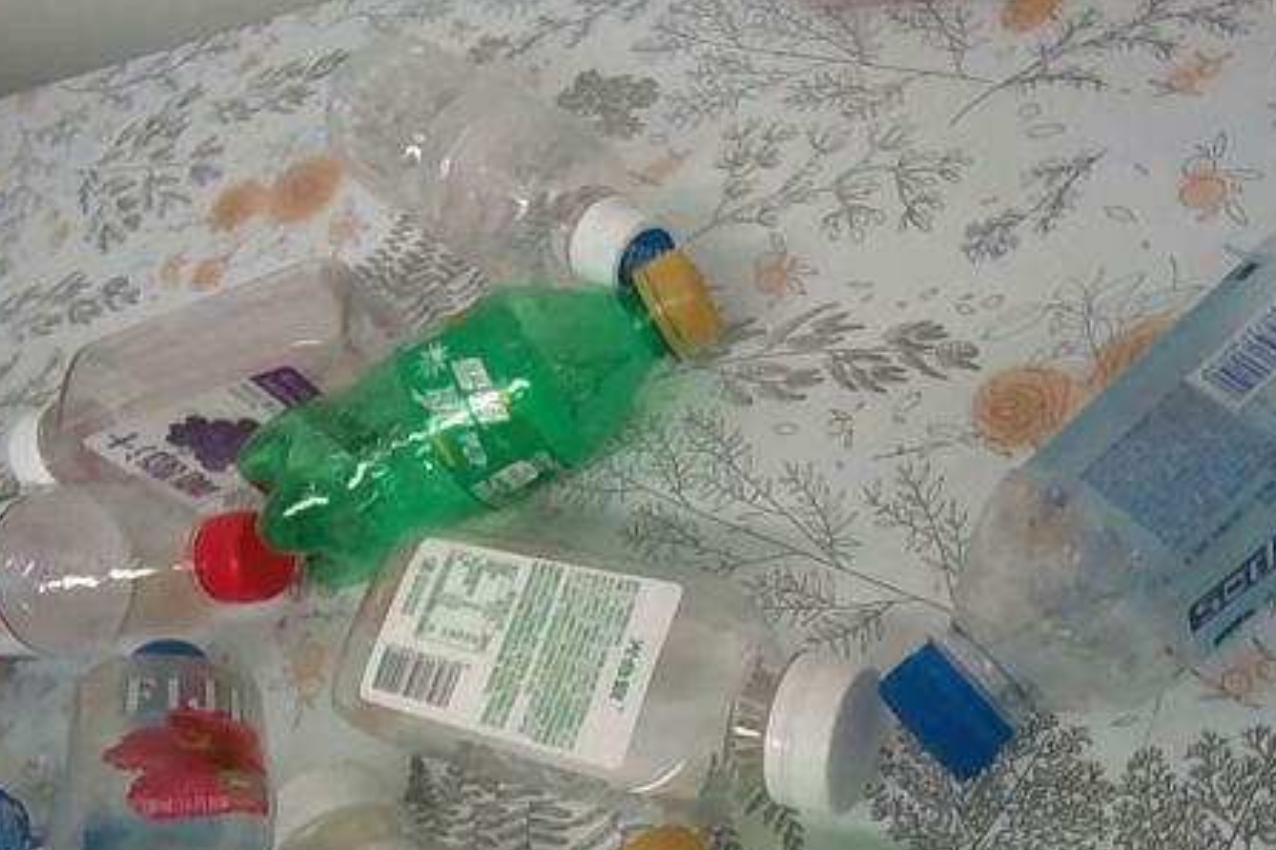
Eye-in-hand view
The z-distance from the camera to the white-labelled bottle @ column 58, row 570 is 0.38 meters.
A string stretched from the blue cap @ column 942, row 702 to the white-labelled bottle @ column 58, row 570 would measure 0.30 meters.
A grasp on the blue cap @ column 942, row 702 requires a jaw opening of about 0.02 meters.
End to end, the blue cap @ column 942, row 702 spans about 0.03 meters.
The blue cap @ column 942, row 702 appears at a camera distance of 0.26 meters.
